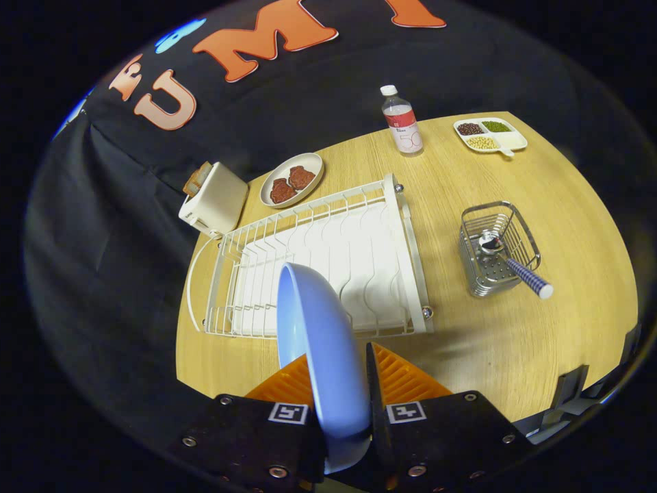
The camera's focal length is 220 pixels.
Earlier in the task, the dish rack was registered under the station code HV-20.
Q: How far is the bottle at [402, 121] from where the picture was taken, in cm?
A: 33.7cm
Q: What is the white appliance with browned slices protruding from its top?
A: A toaster
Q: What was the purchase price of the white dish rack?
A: The price of the dish rack cannot be determined from the photo.
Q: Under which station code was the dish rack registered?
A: HV-20
Q: Is the toaster at [215, 198] farther from the camera than the light blue plate at [319, 342], or is it the other way around?
A: The toaster
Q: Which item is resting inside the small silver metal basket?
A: A utensil with a patterned handle
Q: Compute the depth of the wooden table at [518, 342] in camera coordinates. Give it in cm.
A: 18.1cm
Q: Pick the nearer of point [416, 202] and point [263, 273].
A: Point [416, 202]
